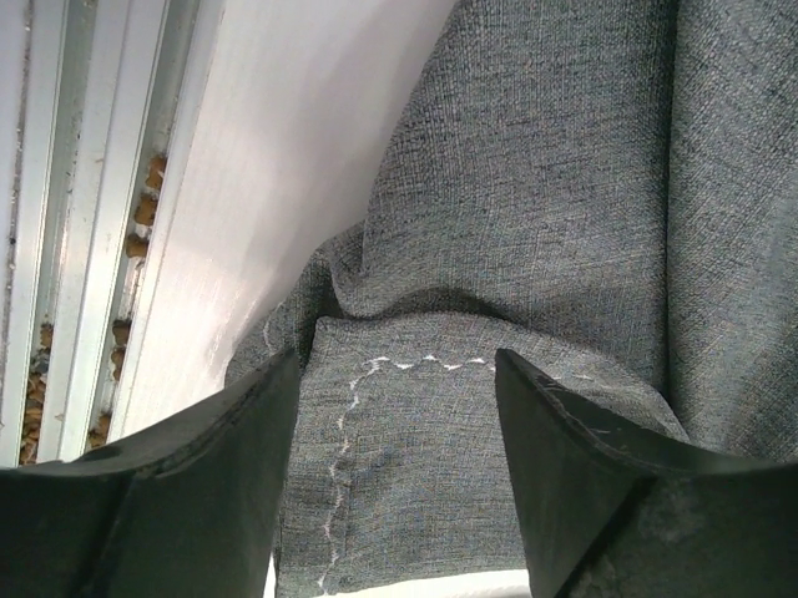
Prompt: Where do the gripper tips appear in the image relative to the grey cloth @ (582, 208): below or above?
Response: below

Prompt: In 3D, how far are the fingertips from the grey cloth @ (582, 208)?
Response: 0.071m

